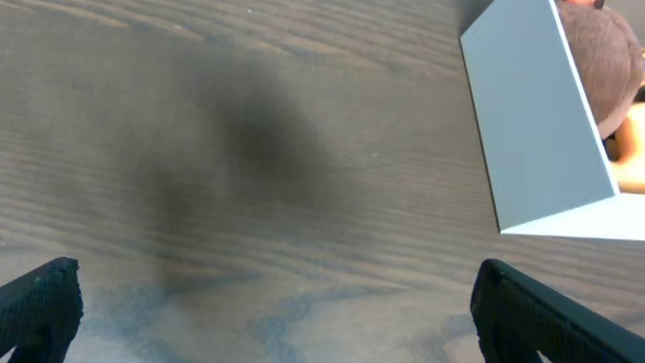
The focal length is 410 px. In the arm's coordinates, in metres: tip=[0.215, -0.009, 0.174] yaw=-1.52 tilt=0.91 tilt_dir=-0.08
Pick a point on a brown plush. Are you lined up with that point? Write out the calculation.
Brown plush: pixel (603, 42)
Where the gripper would land if lowered straight down: (219, 312)
Gap right in the picture ≈ 0.245 m
Gap up in the picture ≈ 0.168 m
Picture right, in the arm's axes = (cos(yaw), sin(yaw)) = (cos(-1.52), sin(-1.52)) = (0.051, -0.999)
Picture up, in the arm's axes = (-sin(yaw), cos(yaw)) = (0.999, 0.051)
Move = gap right * picture right + gap up * picture up = 0.245 * (0.051, -0.999) + 0.168 * (0.999, 0.051) = (0.180, -0.236) m
Target = tip + move = (0.215, -0.009) + (0.180, -0.236) = (0.395, -0.245) m
Length of the move = sqrt(0.180^2 + (-0.236)^2) = 0.297 m
Lined up (within 0.02 m)? 0.297 >= 0.02, so no
